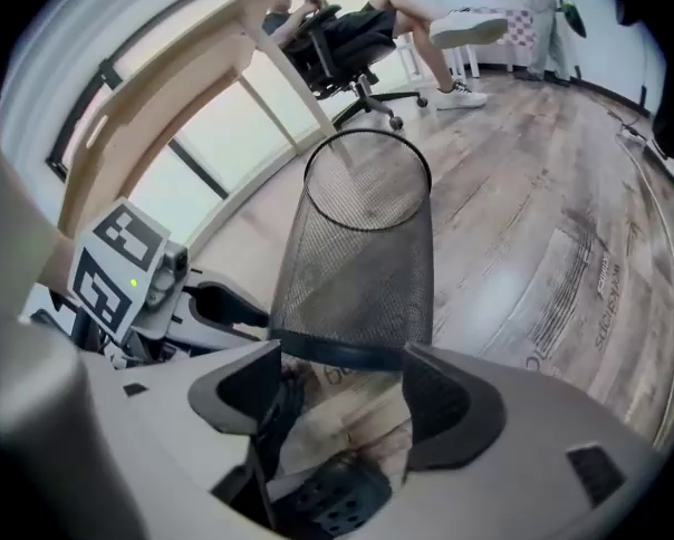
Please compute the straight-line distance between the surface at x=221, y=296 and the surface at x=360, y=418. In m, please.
0.272

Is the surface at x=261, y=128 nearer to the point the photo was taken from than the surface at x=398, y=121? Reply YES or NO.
NO

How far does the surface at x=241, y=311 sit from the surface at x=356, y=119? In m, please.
1.484

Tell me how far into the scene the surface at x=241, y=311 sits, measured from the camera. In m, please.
0.186

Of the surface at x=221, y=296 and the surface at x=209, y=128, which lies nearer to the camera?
surface at x=221, y=296

